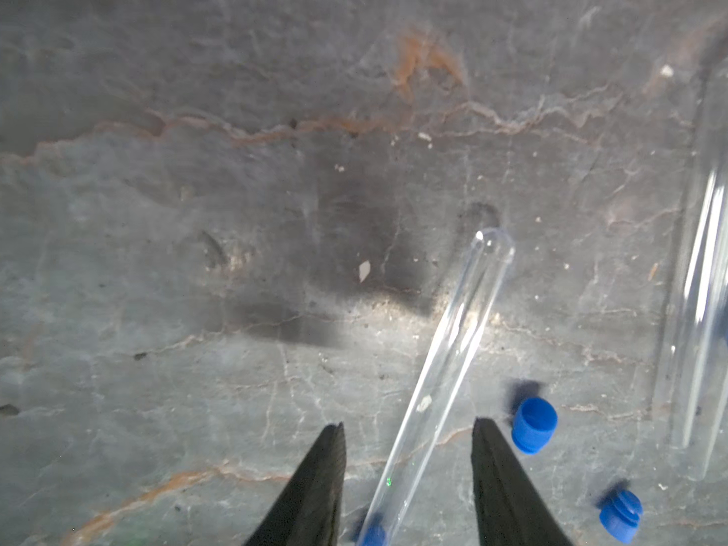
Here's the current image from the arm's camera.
Prompt: is the surface at (550, 542) more distant from the lens than the surface at (319, 368)
Response: no

Prompt: In the actual world, the surface at (703, 147) is how far from the surface at (516, 359)? (Unit: millimetres) No need to be exact.
Response: 92

Prompt: Say the depth of the surface at (640, 168). (Unit: millimetres) No need to be exact.
Response: 96

Prompt: Estimate the camera's range to the surface at (595, 373). (Unit: millimetres) No need to be exact.
Response: 131

Prompt: How far from the camera would you say the surface at (703, 147) is? (Unit: millimetres) No need to be exact.
Response: 95

Prompt: what depth is the surface at (516, 359) at
(Unit: millimetres) No need to be exact.
Response: 125

Prompt: How far into the scene is the surface at (536, 264), counting from the camera? (Unit: millimetres) No need to be exact.
Response: 108

